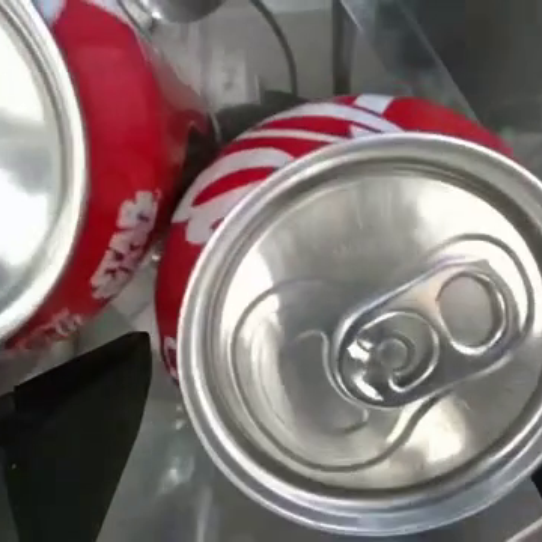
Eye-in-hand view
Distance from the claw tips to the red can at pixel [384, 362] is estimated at 2 in.
